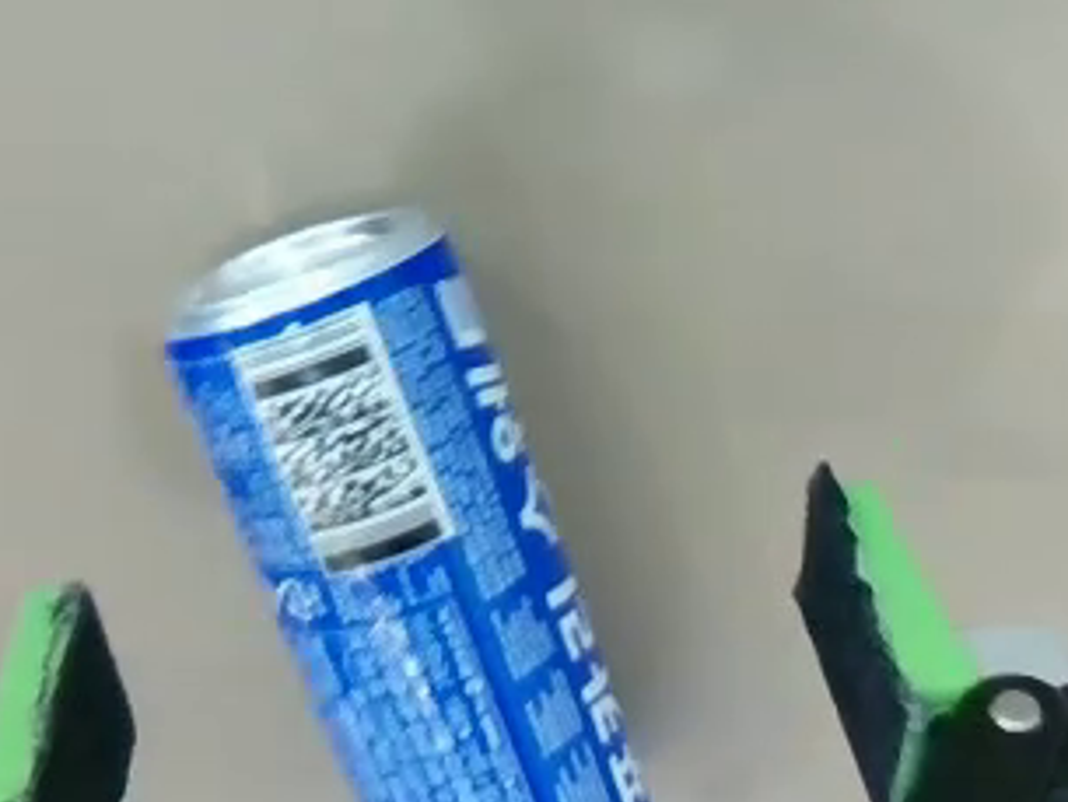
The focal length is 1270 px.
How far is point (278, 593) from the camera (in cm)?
20.4
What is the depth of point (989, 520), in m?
0.228
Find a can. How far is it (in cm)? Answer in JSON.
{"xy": [337, 372], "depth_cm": 19.1}
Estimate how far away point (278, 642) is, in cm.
25.1
